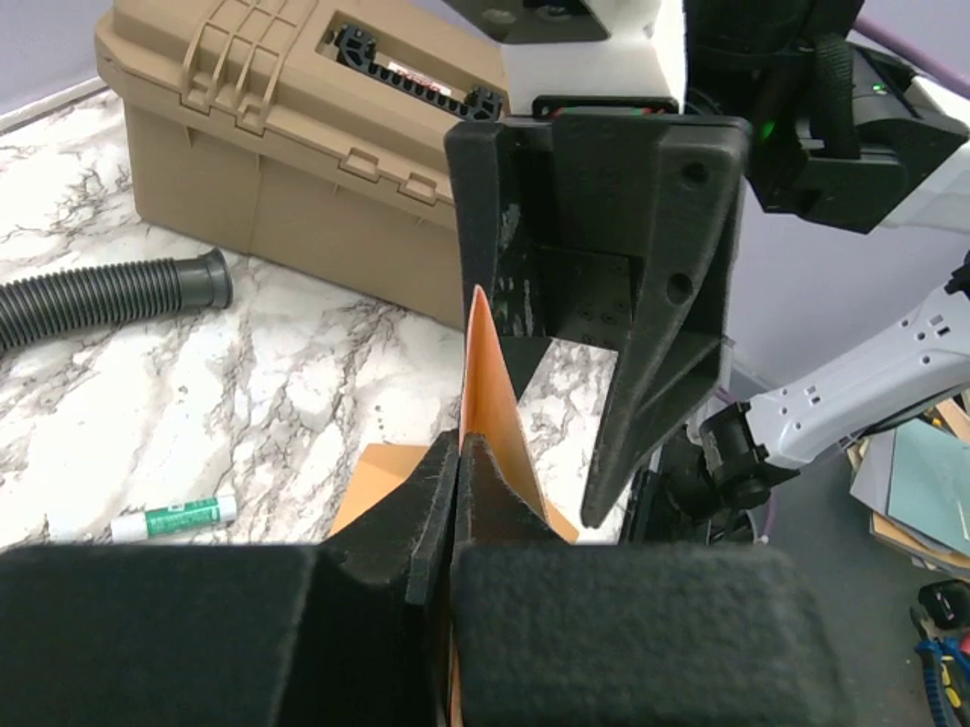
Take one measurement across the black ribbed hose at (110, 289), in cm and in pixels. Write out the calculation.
Physical size ≈ 4.6 cm
Edges: (106, 266), (117, 323)
Size in pixels = √((117 - 106)² + (323 - 266)²) = 58 px
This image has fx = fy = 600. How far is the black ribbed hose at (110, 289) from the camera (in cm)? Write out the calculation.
Distance from the camera = focal length · physical size / size in pixels = 600 · 4.6 / 58 = 47.6 cm
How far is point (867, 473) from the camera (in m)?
0.80
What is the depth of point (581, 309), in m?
0.24
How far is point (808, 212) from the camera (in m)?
0.26
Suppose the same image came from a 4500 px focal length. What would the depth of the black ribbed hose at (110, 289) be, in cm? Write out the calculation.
Distance from the camera = focal length · physical size / size in pixels = 4500 · 4.6 / 58 = 356.9 cm
